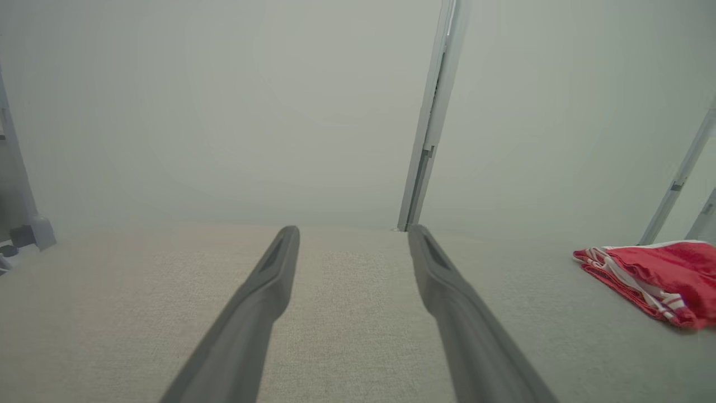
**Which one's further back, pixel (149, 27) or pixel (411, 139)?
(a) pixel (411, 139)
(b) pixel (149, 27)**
(a) pixel (411, 139)

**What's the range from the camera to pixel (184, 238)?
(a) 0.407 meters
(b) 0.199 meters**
(a) 0.407 meters

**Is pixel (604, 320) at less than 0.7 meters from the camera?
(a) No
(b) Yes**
(b) Yes

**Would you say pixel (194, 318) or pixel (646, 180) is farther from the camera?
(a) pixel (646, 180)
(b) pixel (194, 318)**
(a) pixel (646, 180)

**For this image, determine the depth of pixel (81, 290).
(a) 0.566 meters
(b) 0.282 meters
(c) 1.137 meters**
(b) 0.282 meters

